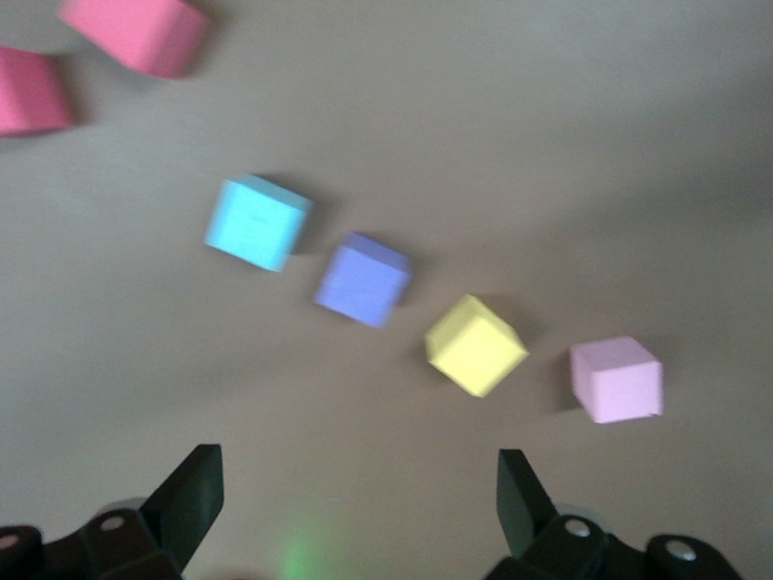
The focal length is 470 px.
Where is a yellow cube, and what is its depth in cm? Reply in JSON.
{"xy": [474, 347], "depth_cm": 43.2}
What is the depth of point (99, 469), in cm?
54.4
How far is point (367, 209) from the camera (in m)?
0.450
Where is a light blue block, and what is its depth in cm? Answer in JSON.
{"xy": [259, 218], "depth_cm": 38.9}
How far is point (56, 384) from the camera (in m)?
0.507
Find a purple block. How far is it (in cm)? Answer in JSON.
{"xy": [616, 373], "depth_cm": 43.9}
